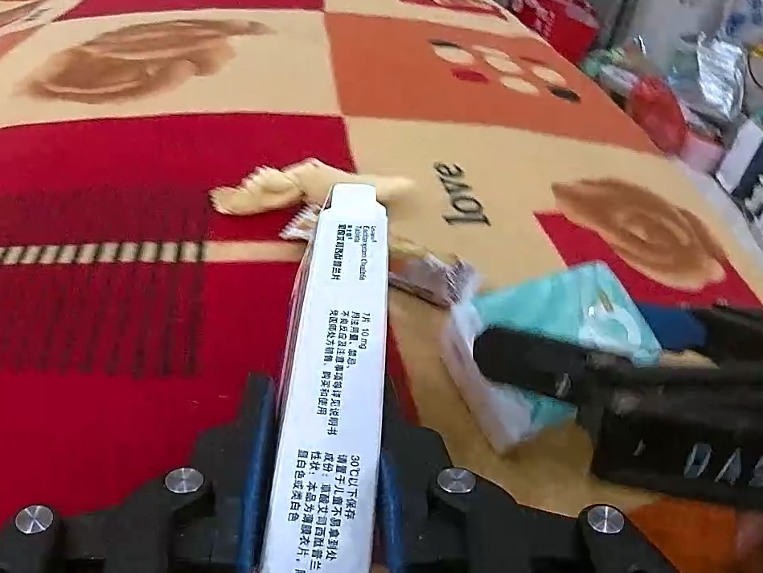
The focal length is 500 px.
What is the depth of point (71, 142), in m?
0.268
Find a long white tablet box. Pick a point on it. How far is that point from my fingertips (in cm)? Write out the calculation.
Where the fingertips would meet: at (315, 400), depth ≈ 13.1 cm
Long white tablet box: at (317, 552), depth ≈ 8.1 cm
Ahead = object depth - fingertip depth = 8.1 - 13.1 = -5.0 cm
Right of the fingertips ≈ 0.0 cm
Down from the fingertips ≈ 1.7 cm
Straight-line distance = sqrt(ahead^2 + right^2 + down^2) = sqrt((-5.0)^2 + 0.0^2 + 1.7^2) = 5.3 cm
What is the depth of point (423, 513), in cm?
7.4
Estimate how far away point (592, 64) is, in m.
1.838
